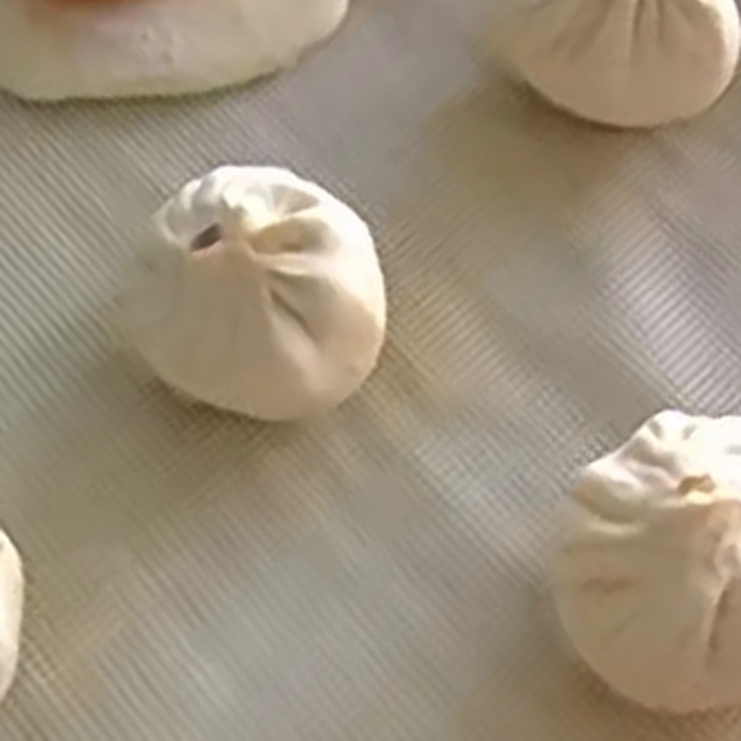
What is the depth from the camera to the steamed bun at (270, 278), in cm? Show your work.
Edge pixels: (119, 296), (387, 298)
True span across the line of sight ≈ 5.5 cm
Span in the image = sqrt((387 - 119)^2 + (298 - 296)^2) = 268 px
Focal length ≈ 1630 px
Distance = focal length * true span / span in the image = 1630 * 5.5 / 268 = 33.5 cm
